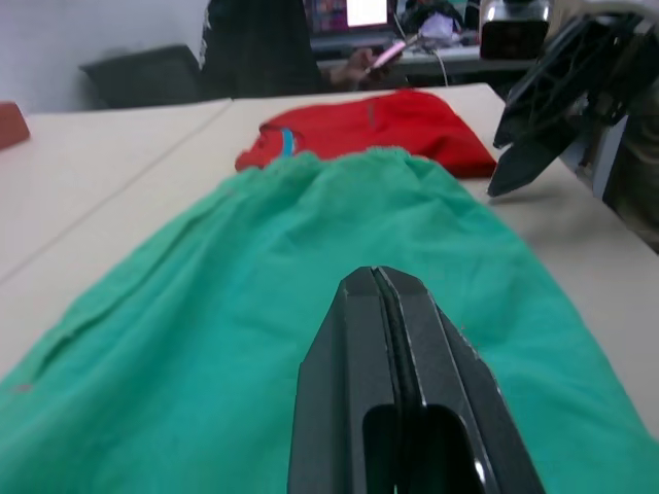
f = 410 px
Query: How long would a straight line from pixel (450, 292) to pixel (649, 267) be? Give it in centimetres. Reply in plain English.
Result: A string stretched from pixel (450, 292) to pixel (649, 267) would measure 13.5 cm.
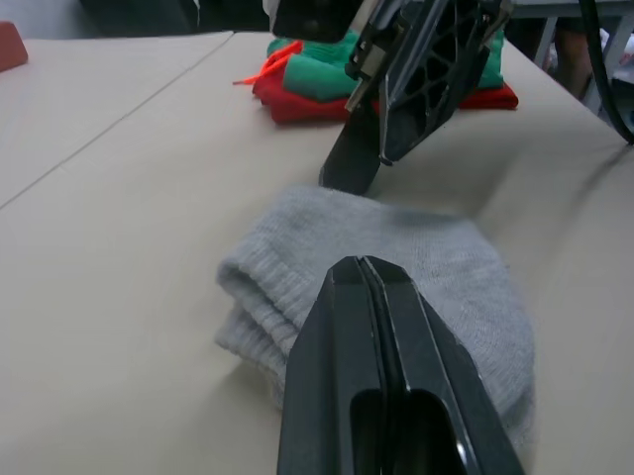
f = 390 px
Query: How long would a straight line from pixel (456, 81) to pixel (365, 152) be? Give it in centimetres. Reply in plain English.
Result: A string stretched from pixel (456, 81) to pixel (365, 152) would measure 6.3 cm.
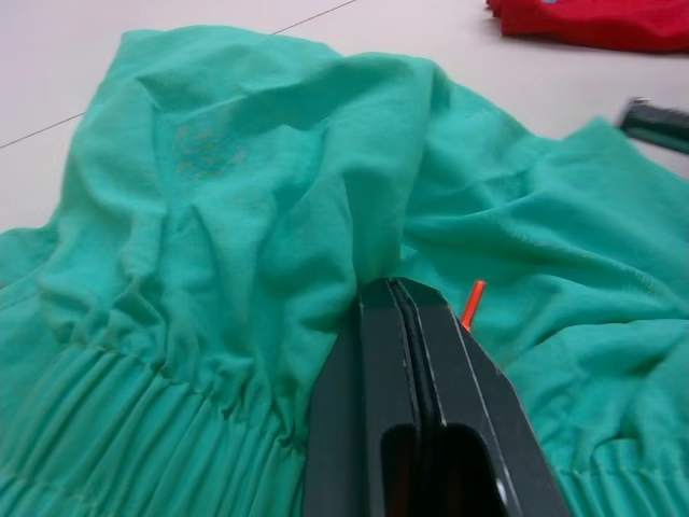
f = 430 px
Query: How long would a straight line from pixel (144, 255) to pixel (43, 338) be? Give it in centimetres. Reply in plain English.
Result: A string stretched from pixel (144, 255) to pixel (43, 338) would measure 2.3 cm.
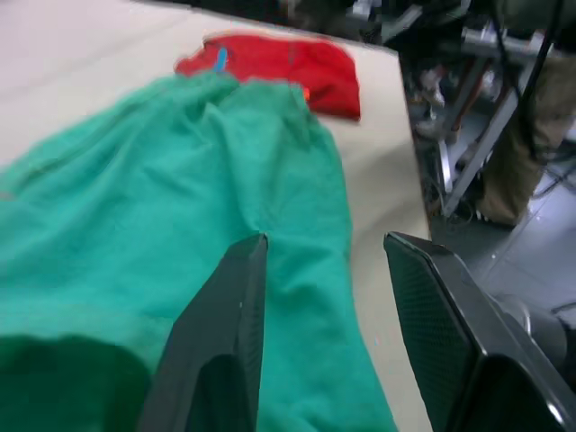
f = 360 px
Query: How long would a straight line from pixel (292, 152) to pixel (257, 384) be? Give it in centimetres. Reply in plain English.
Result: A string stretched from pixel (292, 152) to pixel (257, 384) would measure 21.3 cm.
